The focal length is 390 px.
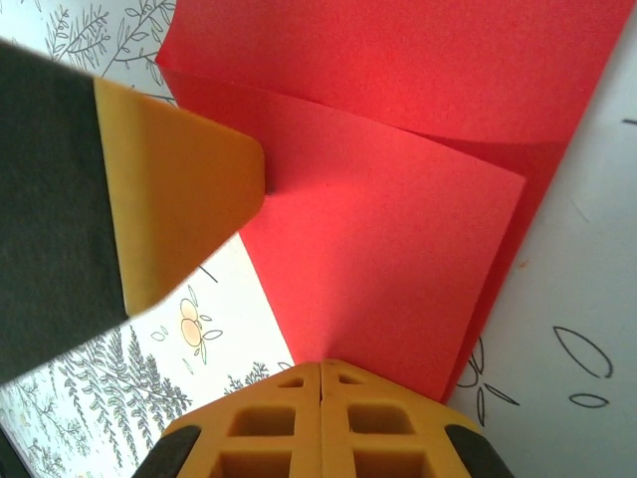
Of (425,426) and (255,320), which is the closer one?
(425,426)

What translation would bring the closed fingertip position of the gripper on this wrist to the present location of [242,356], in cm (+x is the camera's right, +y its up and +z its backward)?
(-2.3, 0.0, -2.0)

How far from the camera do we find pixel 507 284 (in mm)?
66

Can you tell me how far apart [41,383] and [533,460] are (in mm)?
276

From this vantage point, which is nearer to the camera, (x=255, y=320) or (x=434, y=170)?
(x=434, y=170)

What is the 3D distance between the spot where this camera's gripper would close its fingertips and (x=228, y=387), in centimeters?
4.1

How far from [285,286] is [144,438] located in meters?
0.121

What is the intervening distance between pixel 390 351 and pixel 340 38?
0.061 meters

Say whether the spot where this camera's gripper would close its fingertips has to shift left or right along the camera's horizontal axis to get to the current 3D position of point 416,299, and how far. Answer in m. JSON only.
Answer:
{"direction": "right", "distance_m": 0.017}

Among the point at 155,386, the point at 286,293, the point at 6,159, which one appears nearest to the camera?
the point at 6,159

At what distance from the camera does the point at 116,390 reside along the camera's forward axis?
0.173 metres

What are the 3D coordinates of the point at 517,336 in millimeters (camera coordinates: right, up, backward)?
(34, -17, -67)

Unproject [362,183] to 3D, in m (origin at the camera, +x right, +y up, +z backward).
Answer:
(0.008, 0.010, -0.075)

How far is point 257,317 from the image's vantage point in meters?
0.106

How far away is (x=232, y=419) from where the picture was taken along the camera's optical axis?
2.62 inches

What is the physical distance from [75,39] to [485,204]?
149mm

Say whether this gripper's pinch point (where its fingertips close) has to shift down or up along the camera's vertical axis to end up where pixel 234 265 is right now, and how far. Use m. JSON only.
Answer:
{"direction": "up", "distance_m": 0.027}

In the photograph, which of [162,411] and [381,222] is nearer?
[381,222]

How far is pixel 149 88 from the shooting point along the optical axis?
0.116m

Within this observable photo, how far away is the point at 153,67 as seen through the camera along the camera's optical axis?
0.113 meters

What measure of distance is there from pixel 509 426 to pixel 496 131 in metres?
0.052

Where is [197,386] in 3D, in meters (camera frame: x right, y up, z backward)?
(-0.041, -0.050, -0.132)

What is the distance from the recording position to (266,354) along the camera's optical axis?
10.7cm

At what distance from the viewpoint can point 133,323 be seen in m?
0.151

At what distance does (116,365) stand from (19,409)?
19.2 centimetres

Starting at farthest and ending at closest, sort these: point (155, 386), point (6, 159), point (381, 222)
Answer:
1. point (155, 386)
2. point (381, 222)
3. point (6, 159)

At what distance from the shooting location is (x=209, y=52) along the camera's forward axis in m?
0.096
